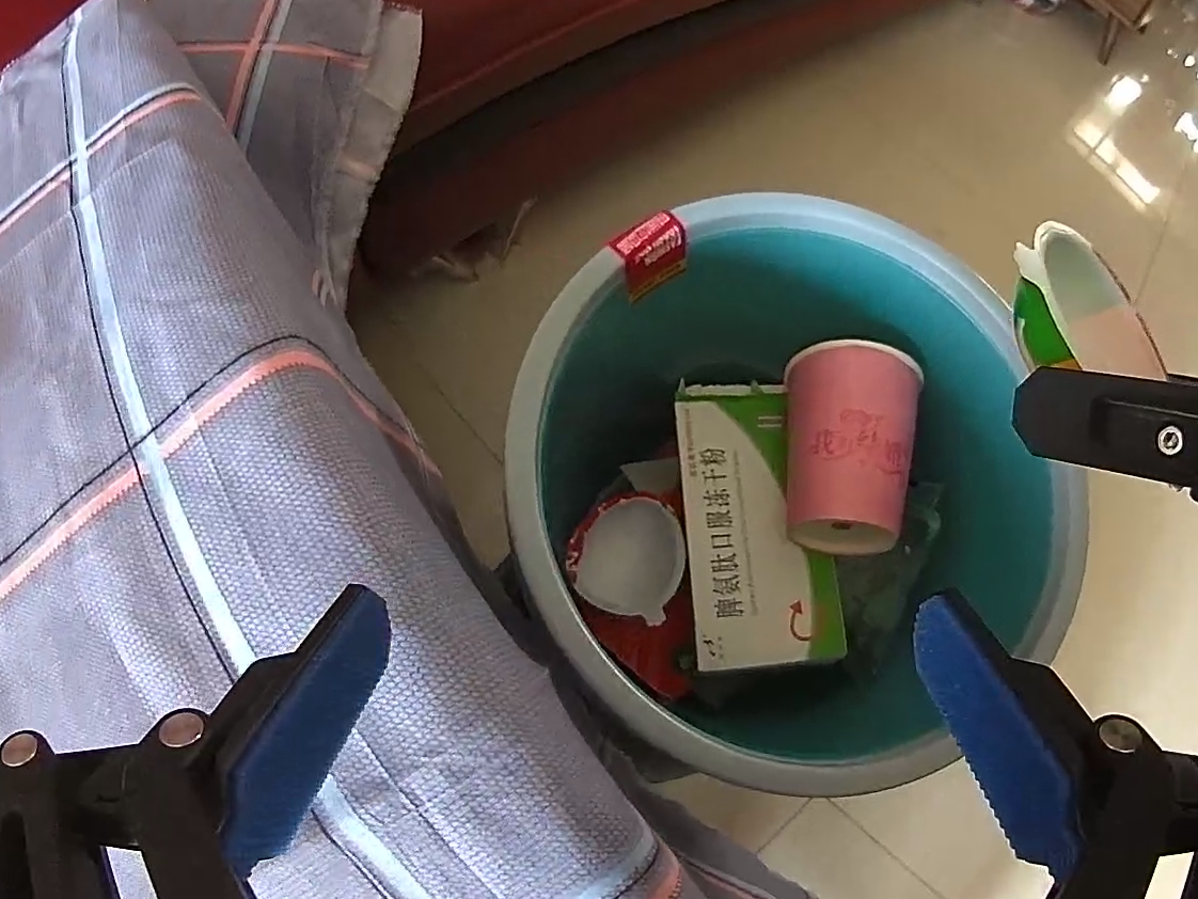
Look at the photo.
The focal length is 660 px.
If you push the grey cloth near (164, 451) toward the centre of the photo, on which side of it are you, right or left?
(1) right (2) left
2

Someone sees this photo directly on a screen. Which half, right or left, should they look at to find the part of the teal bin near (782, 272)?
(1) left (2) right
2

